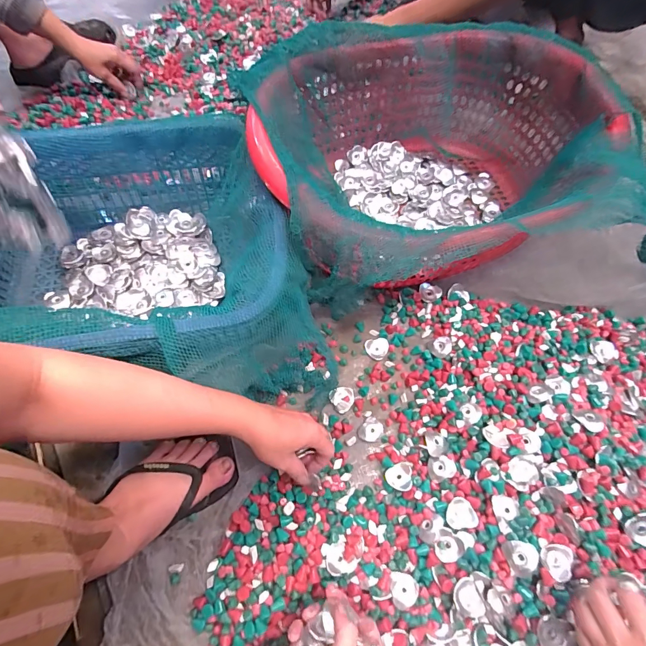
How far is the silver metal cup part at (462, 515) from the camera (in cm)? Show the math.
Endpoints: (460, 496), (460, 530)
Actual size ~ 4.1 cm
Size in pixels = 530 - 496 = 34 px
Focal length ~ 380 px
Depth = focal length * actual size / size in pixels = 380 * 4.1 / 34 = 45.8 cm
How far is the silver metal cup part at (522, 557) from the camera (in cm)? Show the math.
Endpoints: (520, 541), (520, 578)
Actual size ~ 4.2 cm
Size in pixels = 578 - 541 = 37 px
Depth = focal length * actual size / size in pixels = 380 * 4.2 / 37 = 43.1 cm
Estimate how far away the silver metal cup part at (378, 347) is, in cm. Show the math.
Endpoints: (364, 346), (389, 346)
Actual size ~ 3.9 cm
Size in pixels = 389 - 364 = 25 px
Depth = focal length * actual size / size in pixels = 380 * 3.9 / 25 = 59.3 cm
